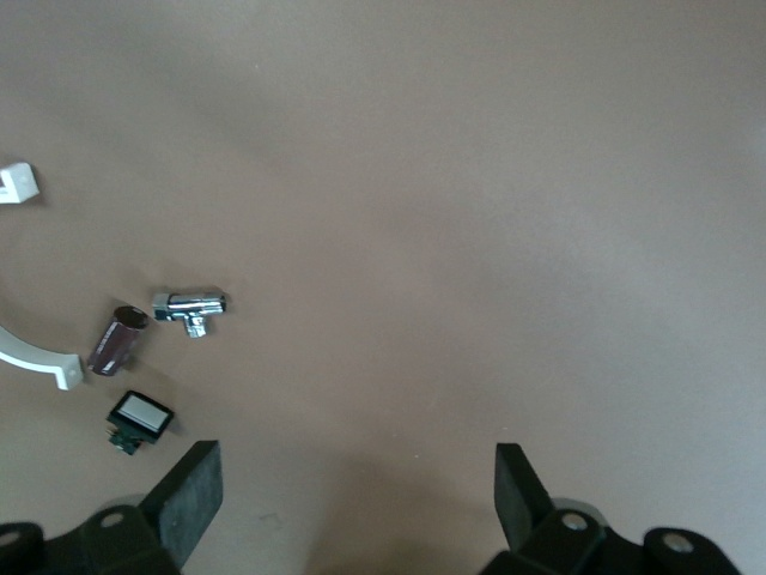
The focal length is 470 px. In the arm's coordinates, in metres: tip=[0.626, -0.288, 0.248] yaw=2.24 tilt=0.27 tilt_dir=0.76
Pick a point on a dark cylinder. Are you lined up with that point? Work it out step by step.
Dark cylinder: pixel (116, 340)
Where the gripper would land: (366, 260)
Error right in the image ≈ -0.219 m
Error up in the image ≈ -0.060 m
Image right, in the arm's axes = (cos(yaw), sin(yaw)) = (cos(2.24), sin(2.24)) = (-0.620, 0.784)
Image up, in the arm's axes = (-sin(yaw), cos(yaw)) = (-0.784, -0.620)
Move = error right · image right + error up · image up = -0.219 · (-0.620, 0.784) + (-0.060) · (-0.784, -0.620) = (0.183, -0.134) m
Goal = tip + move = (0.626, -0.288) + (0.183, -0.134) = (0.809, -0.422) m
Distance to move = √(0.183² + (-0.134)²) = 0.227 m
Lined up (within 0.02 m)? 0.227 ≥ 0.02, so no
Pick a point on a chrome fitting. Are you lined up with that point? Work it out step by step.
Chrome fitting: pixel (189, 309)
Where the gripper would land: (366, 260)
Error right in the image ≈ -0.152 m
Error up in the image ≈ -0.034 m
Image right, in the arm's axes = (cos(yaw), sin(yaw)) = (cos(2.24), sin(2.24)) = (-0.620, 0.784)
Image up, in the arm's axes = (-sin(yaw), cos(yaw)) = (-0.784, -0.620)
Move = error right · image right + error up · image up = -0.152 · (-0.620, 0.784) + (-0.034) · (-0.784, -0.620) = (0.121, -0.098) m
Goal = tip + move = (0.626, -0.288) + (0.121, -0.098) = (0.747, -0.386) m
Distance to move = √(0.121² + (-0.098)²) = 0.156 m
Lined up (within 0.02 m)? 0.156 ≥ 0.02, so no
